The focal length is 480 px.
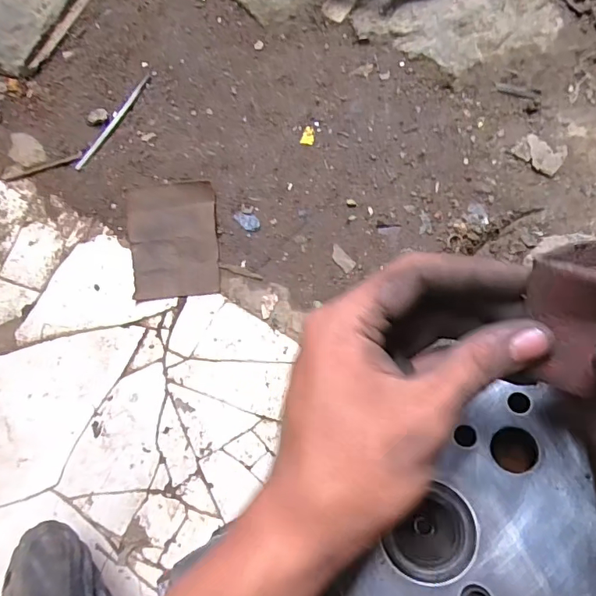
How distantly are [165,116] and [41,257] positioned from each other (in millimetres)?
165

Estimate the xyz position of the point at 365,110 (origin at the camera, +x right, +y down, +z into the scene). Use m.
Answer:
(0.060, -0.166, 0.428)

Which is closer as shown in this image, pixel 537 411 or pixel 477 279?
pixel 477 279

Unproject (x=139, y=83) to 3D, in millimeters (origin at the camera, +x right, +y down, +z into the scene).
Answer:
(-143, -194, 436)

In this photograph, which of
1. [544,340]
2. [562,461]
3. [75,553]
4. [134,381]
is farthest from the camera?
[134,381]

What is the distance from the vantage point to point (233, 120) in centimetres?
43.1

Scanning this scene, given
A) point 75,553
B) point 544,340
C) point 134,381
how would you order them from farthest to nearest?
point 134,381 > point 75,553 > point 544,340

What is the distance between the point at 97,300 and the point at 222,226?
12.4 cm

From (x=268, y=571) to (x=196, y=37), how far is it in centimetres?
43.7

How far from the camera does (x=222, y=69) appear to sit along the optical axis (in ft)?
1.431

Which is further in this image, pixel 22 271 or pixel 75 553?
pixel 22 271

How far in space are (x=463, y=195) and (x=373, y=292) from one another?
0.259m

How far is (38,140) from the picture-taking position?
0.424m

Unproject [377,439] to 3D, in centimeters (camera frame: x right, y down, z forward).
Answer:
(2.8, 5.1, 17.2)

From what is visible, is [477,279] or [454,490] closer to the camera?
[477,279]

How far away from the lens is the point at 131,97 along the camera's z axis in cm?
43.5

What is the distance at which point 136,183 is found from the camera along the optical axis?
1.389 feet

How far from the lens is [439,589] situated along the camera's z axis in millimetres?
250

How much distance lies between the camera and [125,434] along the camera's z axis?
0.396 meters

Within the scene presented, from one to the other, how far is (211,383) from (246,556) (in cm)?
23.2

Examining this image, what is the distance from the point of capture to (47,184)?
42.1 centimetres

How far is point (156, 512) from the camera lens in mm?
387

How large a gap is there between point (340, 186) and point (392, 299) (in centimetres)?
24.5
